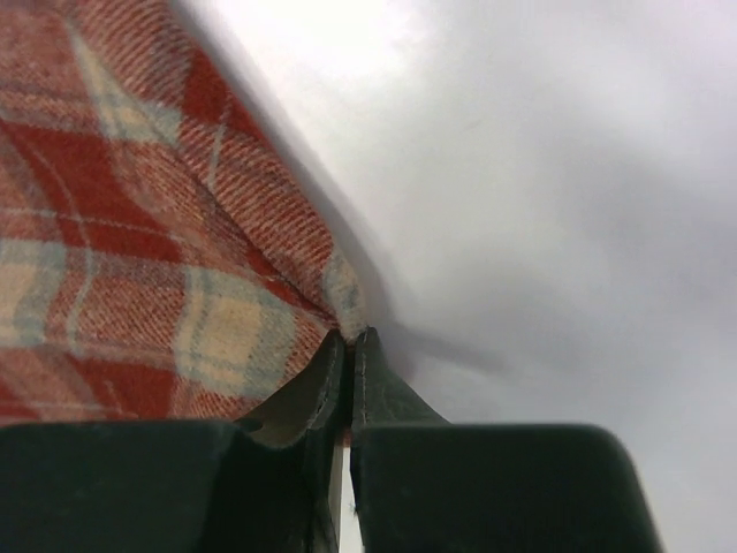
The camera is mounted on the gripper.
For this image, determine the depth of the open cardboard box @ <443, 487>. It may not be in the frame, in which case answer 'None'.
None
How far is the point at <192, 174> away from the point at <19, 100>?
approx 6.0 centimetres
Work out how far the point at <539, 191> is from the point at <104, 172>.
Straight line: 13.6 centimetres.
